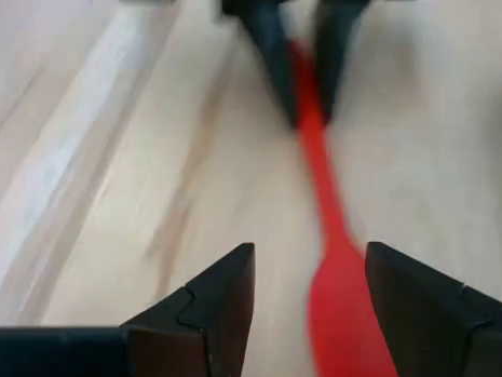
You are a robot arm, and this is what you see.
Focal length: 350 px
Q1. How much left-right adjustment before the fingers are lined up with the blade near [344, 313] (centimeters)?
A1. right 1.6

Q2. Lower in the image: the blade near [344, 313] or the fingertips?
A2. the blade near [344, 313]

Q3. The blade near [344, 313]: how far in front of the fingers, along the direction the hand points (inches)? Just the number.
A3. 0.6

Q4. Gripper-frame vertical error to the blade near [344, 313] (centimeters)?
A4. down 3.4

